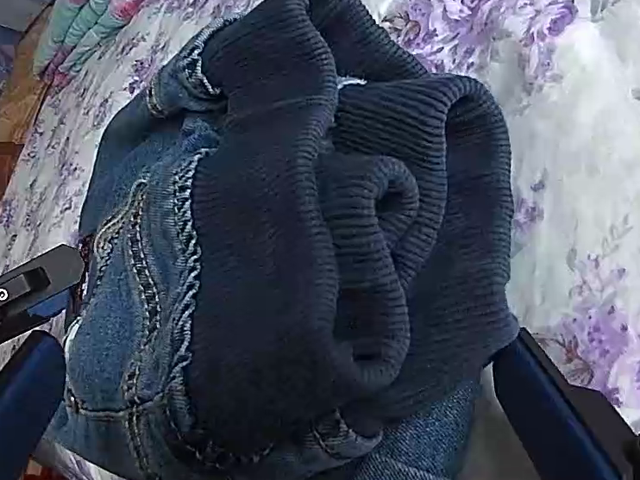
The ribbed knit waistband measures 2.8 inches across.
